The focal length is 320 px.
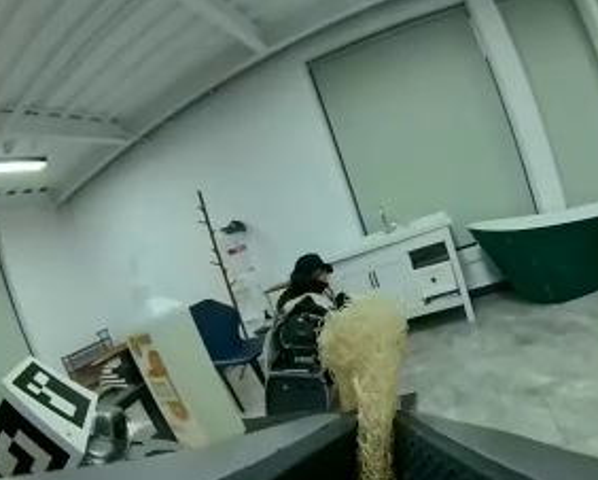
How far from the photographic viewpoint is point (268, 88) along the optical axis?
3122 mm

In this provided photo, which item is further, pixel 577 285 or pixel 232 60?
pixel 232 60

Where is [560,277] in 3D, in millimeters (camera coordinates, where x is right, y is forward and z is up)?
(1734, 1672, -238)

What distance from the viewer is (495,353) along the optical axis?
1561 millimetres

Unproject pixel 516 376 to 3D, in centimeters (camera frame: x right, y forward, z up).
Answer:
(106.6, 127.7, -69.7)

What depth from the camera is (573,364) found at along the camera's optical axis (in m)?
1.122

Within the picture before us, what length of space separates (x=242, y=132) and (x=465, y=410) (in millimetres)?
3082

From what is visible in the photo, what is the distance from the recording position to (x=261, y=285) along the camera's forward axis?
3194 mm

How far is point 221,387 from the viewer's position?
17.28 inches

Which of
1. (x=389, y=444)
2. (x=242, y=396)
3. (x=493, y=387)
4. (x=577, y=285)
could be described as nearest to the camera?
(x=389, y=444)

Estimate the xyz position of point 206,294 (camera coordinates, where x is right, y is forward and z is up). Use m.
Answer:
(-1.055, 3.660, -0.600)

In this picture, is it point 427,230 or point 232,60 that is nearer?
point 427,230

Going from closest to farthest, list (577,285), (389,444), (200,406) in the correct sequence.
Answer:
(389,444) → (200,406) → (577,285)

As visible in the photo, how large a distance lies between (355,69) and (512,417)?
3.021 m

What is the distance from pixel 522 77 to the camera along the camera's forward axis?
2157 millimetres

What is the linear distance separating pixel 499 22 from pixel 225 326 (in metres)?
3.433

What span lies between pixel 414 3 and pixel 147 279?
4.217 m

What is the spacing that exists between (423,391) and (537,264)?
1169 mm

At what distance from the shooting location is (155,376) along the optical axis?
1.370 feet

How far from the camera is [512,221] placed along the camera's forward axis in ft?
6.886

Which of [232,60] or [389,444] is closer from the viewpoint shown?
[389,444]

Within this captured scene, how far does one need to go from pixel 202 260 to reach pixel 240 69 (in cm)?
202.1

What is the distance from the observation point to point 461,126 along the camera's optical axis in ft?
8.269
